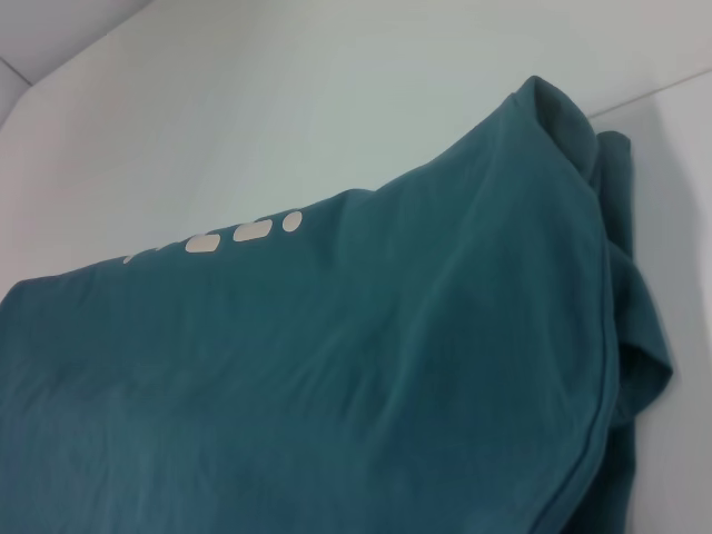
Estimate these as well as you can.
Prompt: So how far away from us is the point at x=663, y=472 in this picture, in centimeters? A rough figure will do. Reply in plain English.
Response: The distance between the lens and the point at x=663, y=472 is 23 centimeters.

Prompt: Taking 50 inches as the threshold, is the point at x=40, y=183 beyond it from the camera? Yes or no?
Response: no

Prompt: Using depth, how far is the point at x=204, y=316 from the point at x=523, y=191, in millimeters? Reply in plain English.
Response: distance from the point at x=204, y=316 to the point at x=523, y=191 is roughly 219 millimeters

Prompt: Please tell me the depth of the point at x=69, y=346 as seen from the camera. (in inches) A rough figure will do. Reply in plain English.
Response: Relative to the camera, the point at x=69, y=346 sits at a depth of 20 inches.

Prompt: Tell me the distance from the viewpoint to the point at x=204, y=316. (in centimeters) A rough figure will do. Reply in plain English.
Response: The point at x=204, y=316 appears at a camera distance of 42 centimeters.

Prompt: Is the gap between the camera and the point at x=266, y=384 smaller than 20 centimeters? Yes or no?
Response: no

